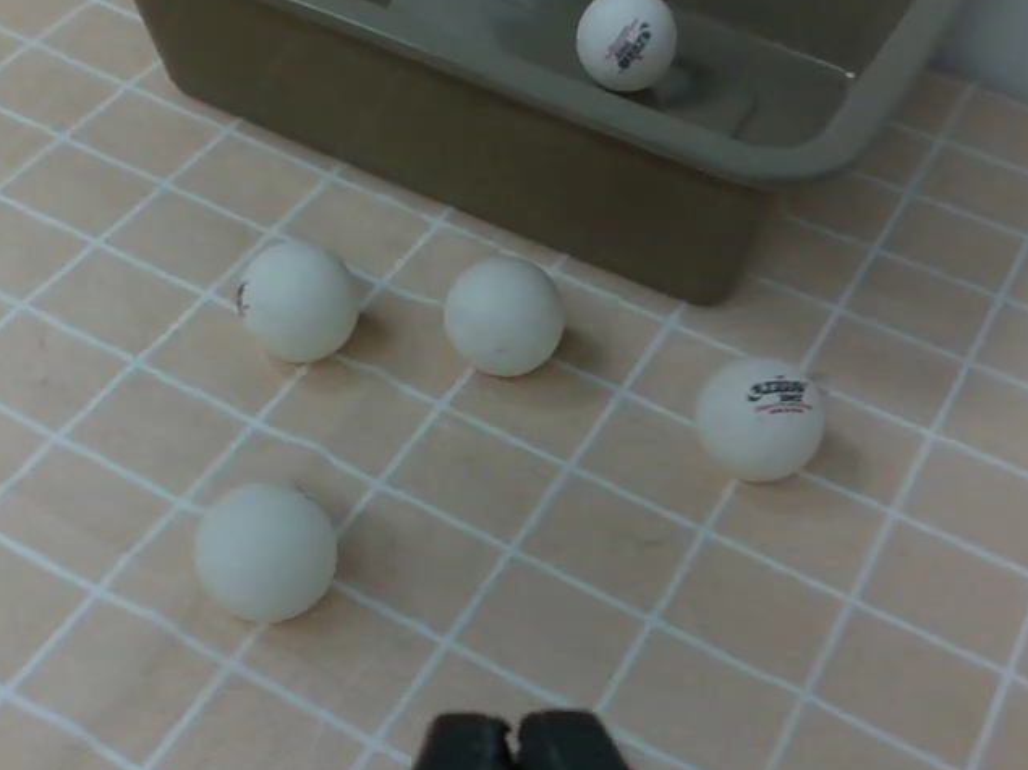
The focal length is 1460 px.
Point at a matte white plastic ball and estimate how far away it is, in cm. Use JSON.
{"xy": [756, 403], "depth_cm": 44.5}
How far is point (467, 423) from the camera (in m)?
0.482
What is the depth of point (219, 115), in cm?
57.9
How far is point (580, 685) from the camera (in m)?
0.419
